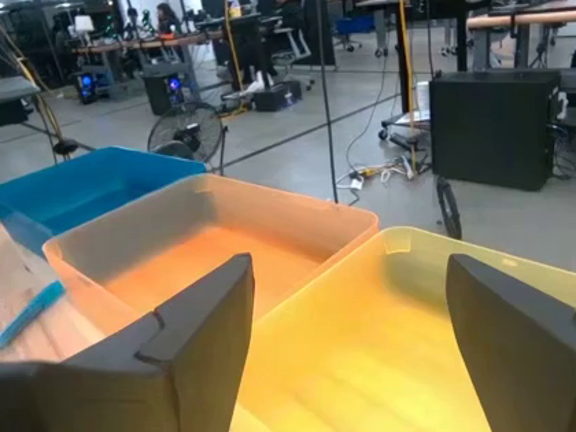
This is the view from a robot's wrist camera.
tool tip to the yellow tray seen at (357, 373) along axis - 0.142 metres
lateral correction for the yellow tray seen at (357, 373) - Right
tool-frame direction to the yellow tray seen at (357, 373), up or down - Down
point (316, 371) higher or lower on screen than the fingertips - Lower
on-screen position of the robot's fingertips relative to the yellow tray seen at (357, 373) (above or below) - Above
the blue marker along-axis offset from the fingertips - 0.272 metres
